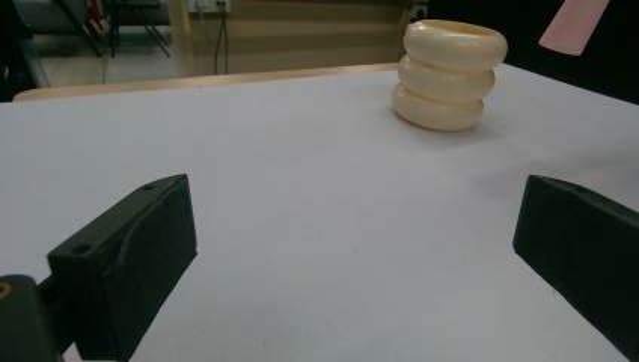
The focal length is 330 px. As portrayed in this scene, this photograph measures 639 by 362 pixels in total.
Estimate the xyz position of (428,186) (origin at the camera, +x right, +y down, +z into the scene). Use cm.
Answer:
(9.0, 0.4, 27.0)

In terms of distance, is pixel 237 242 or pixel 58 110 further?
pixel 58 110

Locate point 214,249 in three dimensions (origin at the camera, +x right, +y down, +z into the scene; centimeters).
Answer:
(-6.2, 4.1, 19.4)

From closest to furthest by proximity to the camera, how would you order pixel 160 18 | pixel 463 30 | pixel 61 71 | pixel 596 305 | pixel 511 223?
1. pixel 596 305
2. pixel 511 223
3. pixel 463 30
4. pixel 61 71
5. pixel 160 18

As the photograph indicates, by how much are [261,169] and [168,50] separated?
10.324 feet

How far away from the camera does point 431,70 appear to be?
0.330 metres

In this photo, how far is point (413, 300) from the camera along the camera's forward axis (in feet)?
0.578

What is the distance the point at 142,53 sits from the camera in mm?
2859

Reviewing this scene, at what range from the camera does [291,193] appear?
246mm

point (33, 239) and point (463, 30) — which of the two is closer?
point (33, 239)

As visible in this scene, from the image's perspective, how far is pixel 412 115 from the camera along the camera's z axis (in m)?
0.359

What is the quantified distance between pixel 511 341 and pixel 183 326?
160 mm

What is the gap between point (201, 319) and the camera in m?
0.158

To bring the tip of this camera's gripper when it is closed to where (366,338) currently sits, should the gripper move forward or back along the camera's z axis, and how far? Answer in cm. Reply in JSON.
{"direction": "forward", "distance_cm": 4.5}

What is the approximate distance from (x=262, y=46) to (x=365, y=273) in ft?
5.074

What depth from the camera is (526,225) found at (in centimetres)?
9.1

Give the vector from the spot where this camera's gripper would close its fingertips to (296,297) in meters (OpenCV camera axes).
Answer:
(-0.022, 0.059, 0.060)

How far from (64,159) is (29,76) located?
1268 mm

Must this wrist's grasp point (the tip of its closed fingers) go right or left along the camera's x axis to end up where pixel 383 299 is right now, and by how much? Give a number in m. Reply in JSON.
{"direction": "right", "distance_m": 0.024}

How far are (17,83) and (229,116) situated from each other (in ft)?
4.202

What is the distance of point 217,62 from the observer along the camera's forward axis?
150.5 centimetres

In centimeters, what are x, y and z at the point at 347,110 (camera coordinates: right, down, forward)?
(3.3, -8.3, 38.7)

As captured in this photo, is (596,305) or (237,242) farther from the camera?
(237,242)

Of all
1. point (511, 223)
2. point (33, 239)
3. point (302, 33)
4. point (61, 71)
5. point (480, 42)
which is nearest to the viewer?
point (33, 239)

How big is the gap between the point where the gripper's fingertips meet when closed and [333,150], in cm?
19.7

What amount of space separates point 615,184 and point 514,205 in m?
0.129

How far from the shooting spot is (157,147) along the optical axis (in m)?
0.284
